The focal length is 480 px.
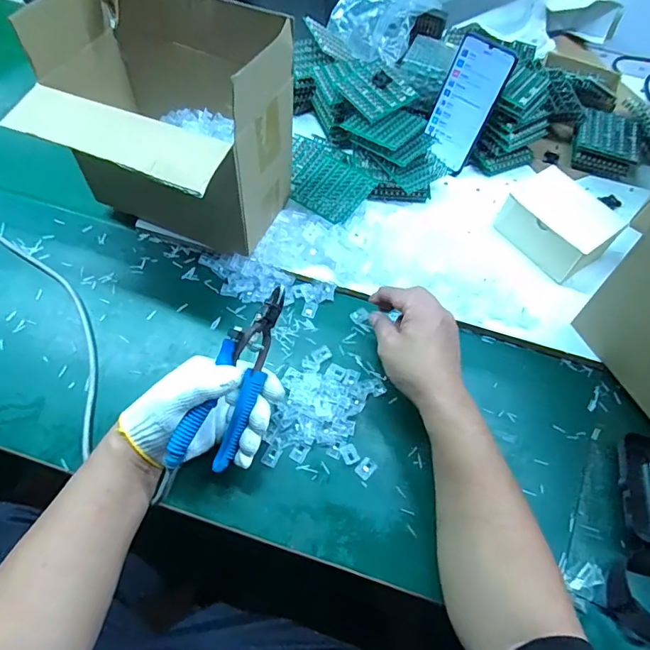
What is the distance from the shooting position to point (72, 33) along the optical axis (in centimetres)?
51.7

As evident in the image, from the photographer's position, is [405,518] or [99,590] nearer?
[99,590]

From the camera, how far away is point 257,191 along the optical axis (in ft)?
1.791

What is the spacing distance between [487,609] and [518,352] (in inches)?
11.22

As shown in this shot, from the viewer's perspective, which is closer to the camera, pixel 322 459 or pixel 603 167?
pixel 322 459

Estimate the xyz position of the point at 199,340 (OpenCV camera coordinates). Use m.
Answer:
(-0.146, 0.019, 0.563)

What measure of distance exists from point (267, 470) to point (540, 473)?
0.290 m

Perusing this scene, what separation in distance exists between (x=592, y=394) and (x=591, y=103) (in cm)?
43.8

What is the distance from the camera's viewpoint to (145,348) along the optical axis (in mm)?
556

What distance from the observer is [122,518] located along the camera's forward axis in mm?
436

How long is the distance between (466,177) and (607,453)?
0.408 m

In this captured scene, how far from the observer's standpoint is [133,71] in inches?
23.44

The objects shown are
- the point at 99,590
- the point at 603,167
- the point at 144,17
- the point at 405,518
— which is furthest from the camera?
the point at 603,167

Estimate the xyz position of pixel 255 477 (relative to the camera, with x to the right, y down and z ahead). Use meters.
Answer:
(-0.071, 0.157, 0.498)

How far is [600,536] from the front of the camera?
48.5cm

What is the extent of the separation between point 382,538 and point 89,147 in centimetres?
47.1

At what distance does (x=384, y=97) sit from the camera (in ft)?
2.125

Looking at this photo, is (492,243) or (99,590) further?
(492,243)

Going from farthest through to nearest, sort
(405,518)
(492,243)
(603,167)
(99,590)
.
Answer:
(603,167) → (492,243) → (405,518) → (99,590)

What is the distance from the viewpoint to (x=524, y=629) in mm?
386

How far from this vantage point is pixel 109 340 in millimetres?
560

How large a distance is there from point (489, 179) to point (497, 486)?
1.514 ft

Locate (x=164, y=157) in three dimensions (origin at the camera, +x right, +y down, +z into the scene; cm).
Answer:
(-15.2, -15.8, 45.8)
